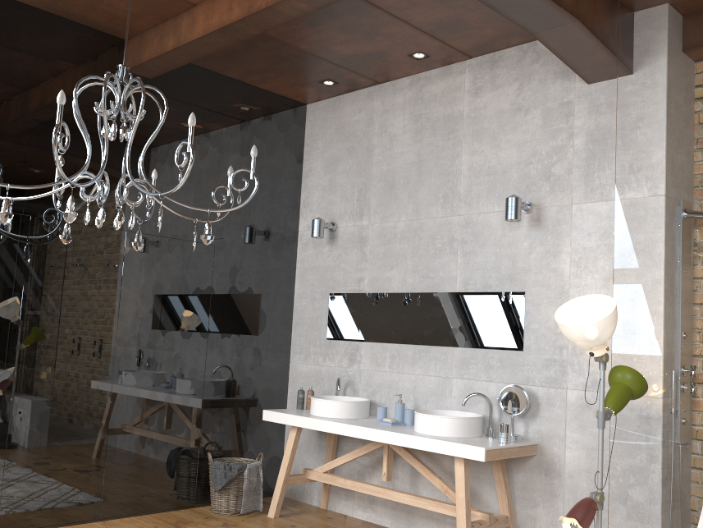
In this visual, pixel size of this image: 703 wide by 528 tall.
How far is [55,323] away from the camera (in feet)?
15.8

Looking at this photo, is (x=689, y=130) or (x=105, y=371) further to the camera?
(x=105, y=371)

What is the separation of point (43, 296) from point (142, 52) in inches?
70.2

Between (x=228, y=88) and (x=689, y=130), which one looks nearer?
(x=689, y=130)

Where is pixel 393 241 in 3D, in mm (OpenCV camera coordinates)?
(318, -168, 5508)

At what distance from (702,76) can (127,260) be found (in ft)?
12.5

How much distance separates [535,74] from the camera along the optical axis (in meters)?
4.77

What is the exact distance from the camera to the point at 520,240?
4.71 m

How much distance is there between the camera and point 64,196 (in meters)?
4.89

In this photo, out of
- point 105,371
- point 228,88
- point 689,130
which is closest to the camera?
point 689,130

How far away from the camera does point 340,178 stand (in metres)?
6.01

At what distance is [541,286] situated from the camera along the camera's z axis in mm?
4558

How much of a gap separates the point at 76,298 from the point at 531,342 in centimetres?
302

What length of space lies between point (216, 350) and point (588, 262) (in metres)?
2.90

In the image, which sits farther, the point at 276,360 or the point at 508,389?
the point at 276,360

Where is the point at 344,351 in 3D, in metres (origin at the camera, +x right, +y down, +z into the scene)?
(-0.05, 0.69, 5.74)

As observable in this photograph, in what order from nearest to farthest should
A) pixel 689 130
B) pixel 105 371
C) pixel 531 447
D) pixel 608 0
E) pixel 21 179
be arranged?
pixel 689 130
pixel 608 0
pixel 531 447
pixel 21 179
pixel 105 371

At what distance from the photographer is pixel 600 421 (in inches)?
124

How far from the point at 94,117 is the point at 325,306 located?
2257mm

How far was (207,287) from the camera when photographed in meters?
5.66

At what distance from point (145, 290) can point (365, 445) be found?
193 cm

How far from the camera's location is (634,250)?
138 inches

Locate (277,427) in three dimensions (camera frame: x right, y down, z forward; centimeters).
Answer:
(-62, 136, 609)
